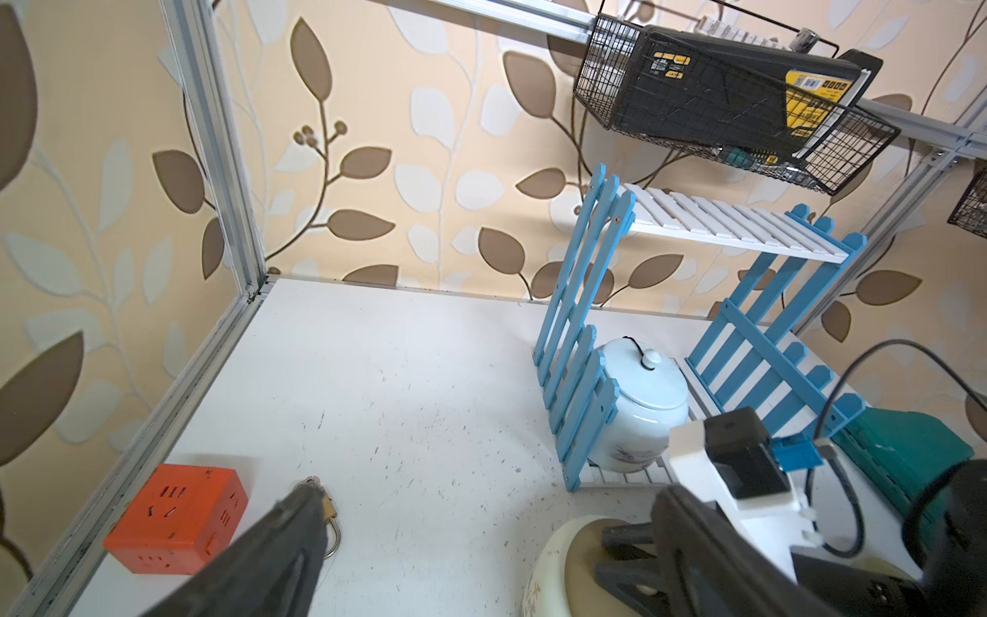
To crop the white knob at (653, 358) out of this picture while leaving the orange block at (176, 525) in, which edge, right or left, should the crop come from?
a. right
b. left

a. right

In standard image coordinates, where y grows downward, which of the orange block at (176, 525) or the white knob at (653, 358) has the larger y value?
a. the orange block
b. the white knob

a. the orange block

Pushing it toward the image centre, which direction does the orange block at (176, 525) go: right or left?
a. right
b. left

a. right

